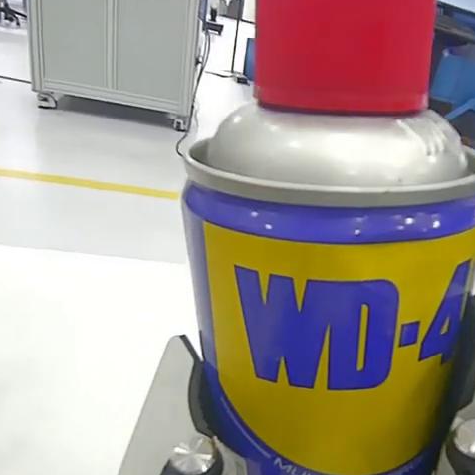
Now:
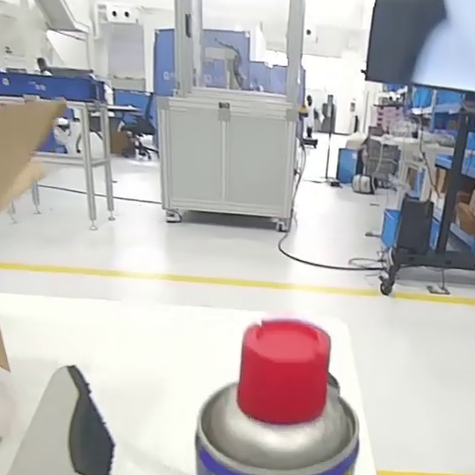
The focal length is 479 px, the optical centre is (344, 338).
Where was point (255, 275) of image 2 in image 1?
[150, 183]
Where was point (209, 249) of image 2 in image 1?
[91, 145]
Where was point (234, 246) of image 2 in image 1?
[122, 144]
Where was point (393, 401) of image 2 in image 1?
hidden
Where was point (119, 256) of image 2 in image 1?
out of view
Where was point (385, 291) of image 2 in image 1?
hidden
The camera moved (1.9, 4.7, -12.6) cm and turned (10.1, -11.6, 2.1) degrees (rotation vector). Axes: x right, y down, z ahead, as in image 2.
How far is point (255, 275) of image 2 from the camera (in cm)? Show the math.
In image 1: (150, 183)
Lens distortion: small
Corrected for the turn = (150, 183) rotated by (-10.1, 11.6, -2.1) degrees = (257, 283)
Shift in y = 283 − 275 = 8 px, too small to triangulate
Depth ≈ 269.6 cm
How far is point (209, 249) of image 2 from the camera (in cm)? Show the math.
In image 1: (91, 145)
Lens distortion: small
Corrected for the turn = (91, 145) rotated by (-10.1, 11.6, -2.1) degrees = (209, 255)
Shift in y = 255 − 249 = 6 px, too small to triangulate
Depth ≈ 305.6 cm
